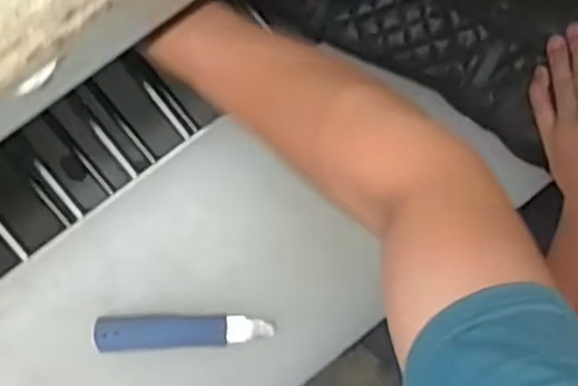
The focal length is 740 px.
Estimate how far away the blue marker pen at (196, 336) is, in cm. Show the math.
Edge pixels: (93, 335), (273, 325)
True size across the view ≈ 16.3 cm
Size in pixels = √((273 - 93)² + (335 - 325)²) = 180 px
Distance = focal length · true size / size in pixels = 740 · 16.3 / 180 = 67.0 cm
